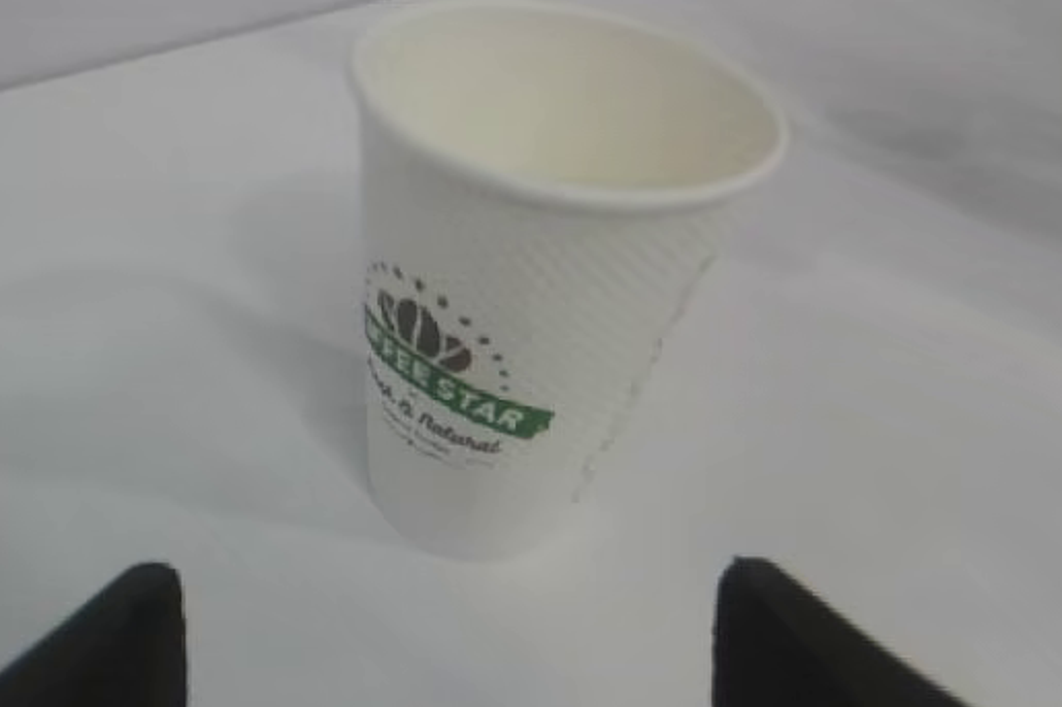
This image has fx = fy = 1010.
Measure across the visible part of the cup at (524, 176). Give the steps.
True span: about 11.9 cm
Edges: (368, 444), (617, 19)
Span in pixels = sqrt((617 - 368)^2 + (444 - 19)^2) = 493 px
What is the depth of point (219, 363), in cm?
31.1
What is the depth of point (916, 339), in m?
0.385
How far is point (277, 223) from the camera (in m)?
0.374
